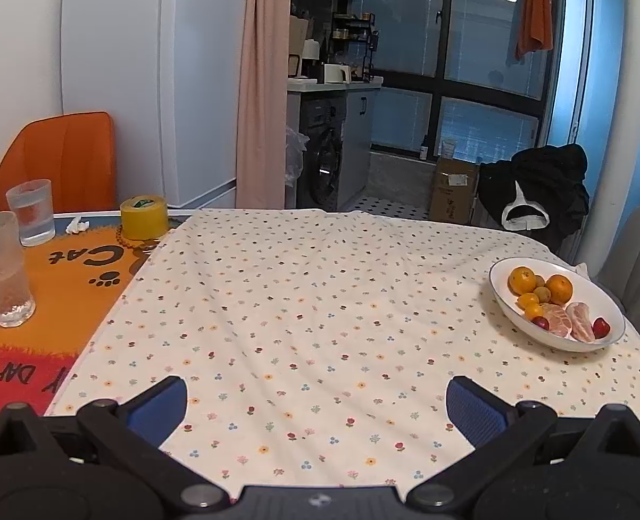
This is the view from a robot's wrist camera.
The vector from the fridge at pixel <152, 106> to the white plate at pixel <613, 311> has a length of 116.1 cm.
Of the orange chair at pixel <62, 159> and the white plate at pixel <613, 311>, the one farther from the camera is the orange chair.
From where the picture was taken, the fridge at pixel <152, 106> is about 100.0 cm away.
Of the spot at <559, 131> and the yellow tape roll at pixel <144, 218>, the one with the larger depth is the spot at <559, 131>.
